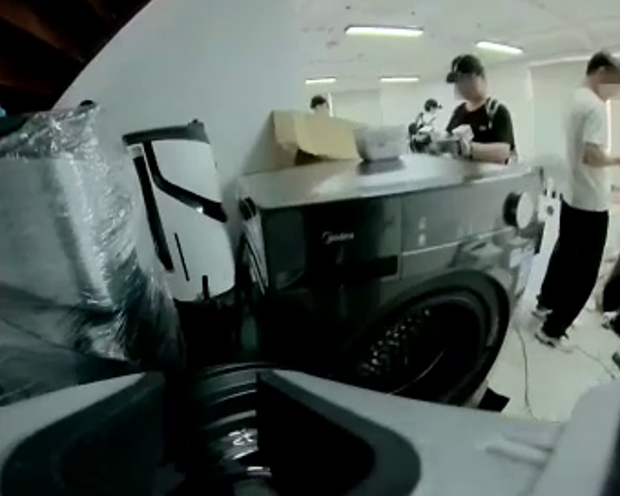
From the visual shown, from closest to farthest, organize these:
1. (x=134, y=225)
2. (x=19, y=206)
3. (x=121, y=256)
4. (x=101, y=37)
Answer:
(x=19, y=206) → (x=121, y=256) → (x=134, y=225) → (x=101, y=37)

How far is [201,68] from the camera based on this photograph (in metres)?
1.33

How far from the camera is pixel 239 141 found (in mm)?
1570

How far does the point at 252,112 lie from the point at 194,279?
3.491 ft

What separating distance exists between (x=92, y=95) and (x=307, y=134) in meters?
1.26

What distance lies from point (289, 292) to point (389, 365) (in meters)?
0.42

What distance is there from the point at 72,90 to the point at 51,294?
1.55 metres

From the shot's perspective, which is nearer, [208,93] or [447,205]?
[447,205]

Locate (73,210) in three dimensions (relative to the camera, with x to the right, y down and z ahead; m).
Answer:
(-0.375, -0.062, 0.332)

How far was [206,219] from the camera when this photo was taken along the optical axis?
3.910 feet

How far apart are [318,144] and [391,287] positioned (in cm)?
84.7

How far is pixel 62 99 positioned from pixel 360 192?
5.793 feet

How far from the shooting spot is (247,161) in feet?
5.36

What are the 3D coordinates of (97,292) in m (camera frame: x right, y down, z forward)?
(-0.371, 0.087, 0.389)

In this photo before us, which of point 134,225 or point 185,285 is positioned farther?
point 185,285

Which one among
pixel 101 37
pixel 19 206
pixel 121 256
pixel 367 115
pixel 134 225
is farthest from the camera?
pixel 367 115

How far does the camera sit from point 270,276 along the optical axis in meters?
0.41

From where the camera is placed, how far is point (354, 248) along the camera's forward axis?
42.4 centimetres

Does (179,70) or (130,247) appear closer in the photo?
(130,247)

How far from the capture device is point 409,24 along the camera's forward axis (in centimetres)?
369.2

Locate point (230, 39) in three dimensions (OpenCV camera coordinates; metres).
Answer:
(-0.379, -1.238, 1.341)

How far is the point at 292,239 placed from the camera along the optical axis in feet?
1.31

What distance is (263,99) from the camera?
60.98 inches
